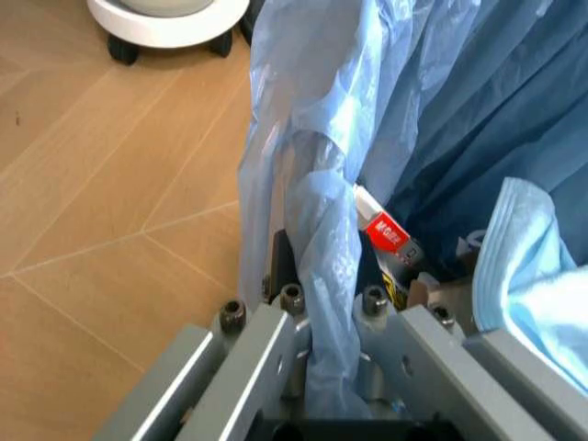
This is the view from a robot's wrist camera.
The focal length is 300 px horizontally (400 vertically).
Question: Compare the depth of the point at x=130, y=200 and the point at x=84, y=379. Which is farther?
Answer: point at x=130, y=200

Question: Give me the range from the camera to the point at x=72, y=133. I need it in centimeters. A rough figure will do. Just the number.
Answer: 61

Question: depth from camera for the point at x=213, y=306
I need it in centimeters. A rough figure will do. Just the number.
Answer: 49

